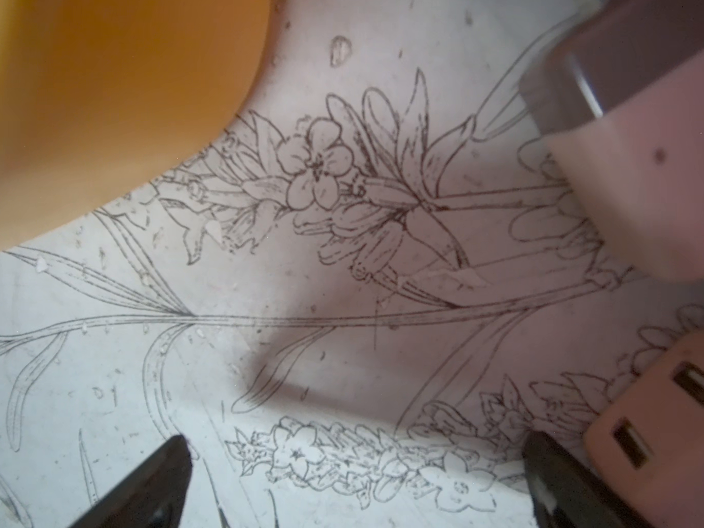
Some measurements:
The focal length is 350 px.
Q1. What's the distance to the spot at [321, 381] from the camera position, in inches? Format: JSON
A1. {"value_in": 4.2}

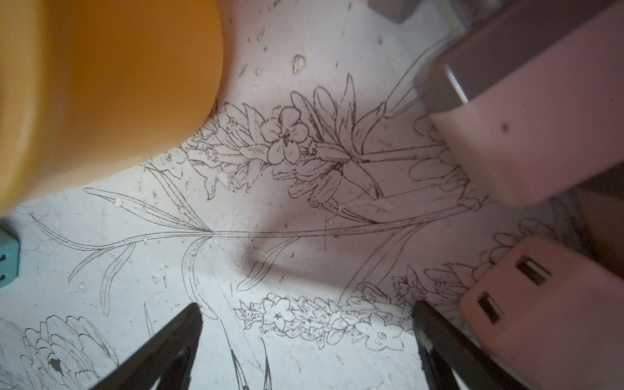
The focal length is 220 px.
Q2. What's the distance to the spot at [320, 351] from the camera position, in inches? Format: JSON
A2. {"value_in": 4.5}

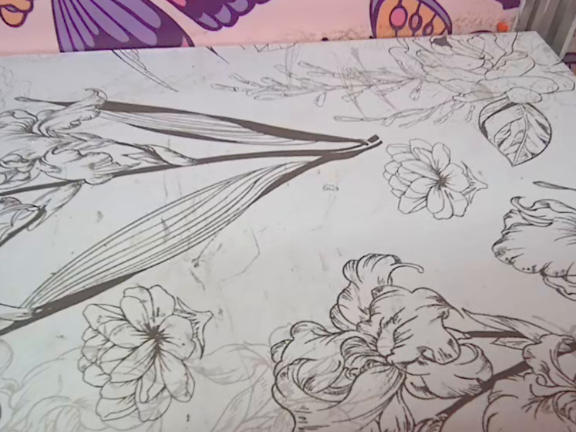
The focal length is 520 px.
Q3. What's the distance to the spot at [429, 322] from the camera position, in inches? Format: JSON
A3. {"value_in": 9.0}

